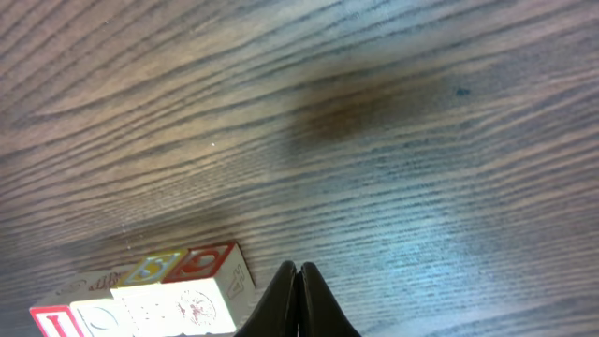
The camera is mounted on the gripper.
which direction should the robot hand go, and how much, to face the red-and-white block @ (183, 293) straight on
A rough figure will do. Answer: 5 centimeters to the left; 4 centimeters down
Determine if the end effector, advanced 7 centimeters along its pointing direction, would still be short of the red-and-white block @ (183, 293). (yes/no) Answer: no
